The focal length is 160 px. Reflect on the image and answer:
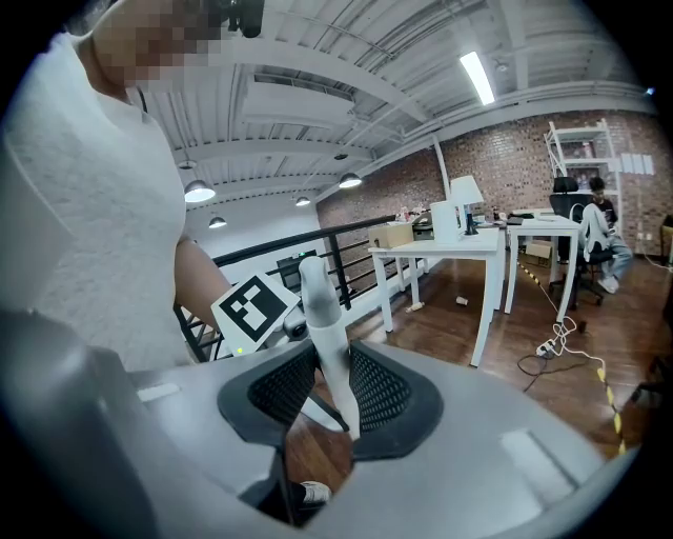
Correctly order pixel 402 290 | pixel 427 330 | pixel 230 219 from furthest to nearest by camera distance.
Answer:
pixel 230 219
pixel 402 290
pixel 427 330

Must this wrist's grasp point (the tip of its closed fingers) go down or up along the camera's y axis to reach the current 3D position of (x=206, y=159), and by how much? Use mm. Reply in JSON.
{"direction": "up", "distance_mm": 1837}

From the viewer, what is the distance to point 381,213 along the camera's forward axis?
15.339 feet

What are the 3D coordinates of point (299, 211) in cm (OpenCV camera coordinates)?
(-154.1, -230.5, 702.3)

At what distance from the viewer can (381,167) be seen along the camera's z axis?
4.14m

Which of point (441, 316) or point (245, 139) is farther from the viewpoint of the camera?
point (245, 139)

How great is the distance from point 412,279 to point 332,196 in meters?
5.69

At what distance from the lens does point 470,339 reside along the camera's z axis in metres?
0.94

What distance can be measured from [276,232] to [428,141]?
239.72 inches

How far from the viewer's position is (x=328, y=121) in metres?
2.14

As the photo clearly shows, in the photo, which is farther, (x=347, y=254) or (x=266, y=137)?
(x=347, y=254)

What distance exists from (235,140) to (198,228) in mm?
4165

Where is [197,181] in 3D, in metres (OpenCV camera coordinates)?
(-2.038, -1.201, 1.813)

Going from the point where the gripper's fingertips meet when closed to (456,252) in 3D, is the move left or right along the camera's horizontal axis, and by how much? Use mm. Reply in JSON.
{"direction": "right", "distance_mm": 655}

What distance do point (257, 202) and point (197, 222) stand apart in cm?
247.4

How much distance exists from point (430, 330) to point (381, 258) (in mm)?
784

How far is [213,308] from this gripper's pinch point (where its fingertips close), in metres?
0.12

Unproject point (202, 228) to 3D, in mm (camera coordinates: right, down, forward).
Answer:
(-4860, -1214, 4918)

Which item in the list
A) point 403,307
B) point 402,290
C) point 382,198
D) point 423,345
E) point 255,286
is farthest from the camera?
point 382,198

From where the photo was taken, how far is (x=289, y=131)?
101.57 inches

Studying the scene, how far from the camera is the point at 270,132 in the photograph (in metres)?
2.45

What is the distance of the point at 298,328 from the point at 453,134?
4322 mm

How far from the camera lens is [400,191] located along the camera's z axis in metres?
3.93

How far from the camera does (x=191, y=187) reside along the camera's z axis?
1757 millimetres

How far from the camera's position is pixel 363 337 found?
1379mm

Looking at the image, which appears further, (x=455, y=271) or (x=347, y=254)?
(x=347, y=254)

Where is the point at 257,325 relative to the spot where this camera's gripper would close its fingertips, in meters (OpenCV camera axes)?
(-0.070, 0.012, 0.041)
